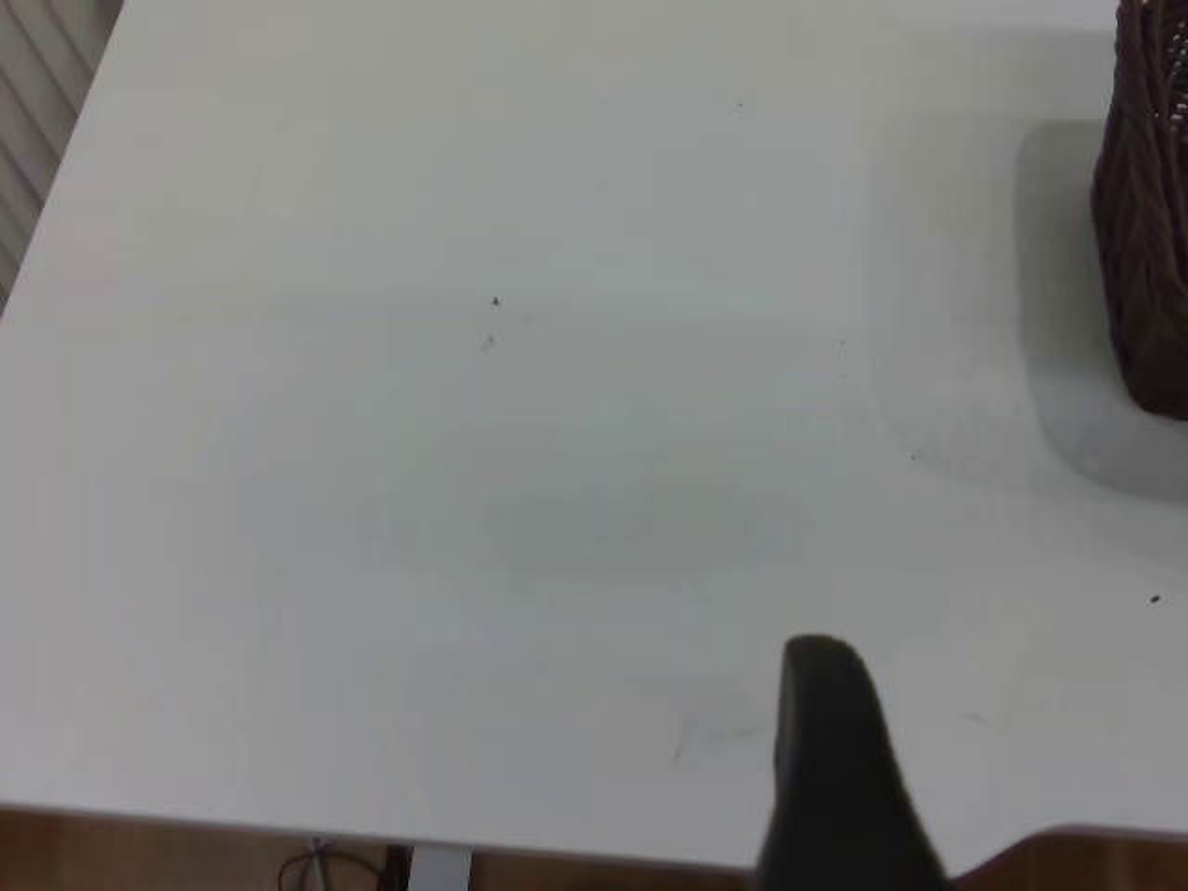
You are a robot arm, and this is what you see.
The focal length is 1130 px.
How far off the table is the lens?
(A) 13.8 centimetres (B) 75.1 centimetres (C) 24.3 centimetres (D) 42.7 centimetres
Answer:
D
